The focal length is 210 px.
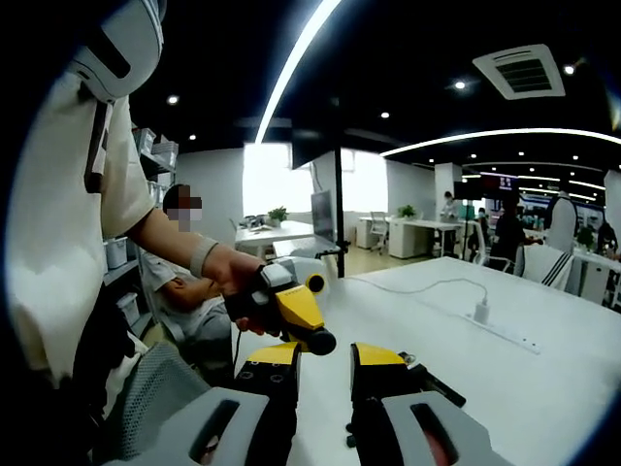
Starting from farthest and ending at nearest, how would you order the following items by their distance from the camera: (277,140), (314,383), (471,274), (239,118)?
(277,140), (239,118), (471,274), (314,383)

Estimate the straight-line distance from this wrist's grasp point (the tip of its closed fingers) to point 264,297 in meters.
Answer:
0.099

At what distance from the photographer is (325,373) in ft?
1.056

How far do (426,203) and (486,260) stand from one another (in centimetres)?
426.3

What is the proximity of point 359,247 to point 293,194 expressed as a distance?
2.017 m

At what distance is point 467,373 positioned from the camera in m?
0.259

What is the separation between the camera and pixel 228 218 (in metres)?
3.912

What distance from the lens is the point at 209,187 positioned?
3.674 meters

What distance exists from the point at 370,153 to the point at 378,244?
2347 millimetres

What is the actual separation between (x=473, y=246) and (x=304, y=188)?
3.737 m

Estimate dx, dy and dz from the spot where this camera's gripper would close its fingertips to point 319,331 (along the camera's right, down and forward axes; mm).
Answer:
(-5, -6, 2)

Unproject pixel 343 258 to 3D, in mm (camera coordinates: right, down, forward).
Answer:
(109, 61, 1043)

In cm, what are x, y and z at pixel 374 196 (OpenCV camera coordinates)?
(133.0, -127.3, 499.6)

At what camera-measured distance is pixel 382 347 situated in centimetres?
39.1

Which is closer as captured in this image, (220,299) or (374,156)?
(220,299)

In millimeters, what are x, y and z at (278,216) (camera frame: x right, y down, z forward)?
(-660, -478, 3127)

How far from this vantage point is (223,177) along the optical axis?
12.293 ft

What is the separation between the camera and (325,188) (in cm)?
101.3

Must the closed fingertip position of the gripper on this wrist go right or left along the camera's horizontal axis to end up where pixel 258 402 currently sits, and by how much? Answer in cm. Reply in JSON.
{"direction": "left", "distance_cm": 2.6}

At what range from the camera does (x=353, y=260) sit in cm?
396.0

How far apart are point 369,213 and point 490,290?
4.560 metres

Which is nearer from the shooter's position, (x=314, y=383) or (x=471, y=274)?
(x=314, y=383)

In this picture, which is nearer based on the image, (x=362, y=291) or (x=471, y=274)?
(x=362, y=291)

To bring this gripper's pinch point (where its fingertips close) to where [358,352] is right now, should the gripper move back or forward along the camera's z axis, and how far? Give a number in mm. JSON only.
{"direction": "back", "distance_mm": 36}

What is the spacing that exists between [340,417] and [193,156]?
4737 millimetres

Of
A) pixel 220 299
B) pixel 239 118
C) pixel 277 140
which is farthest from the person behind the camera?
pixel 277 140

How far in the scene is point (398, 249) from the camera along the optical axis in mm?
3947
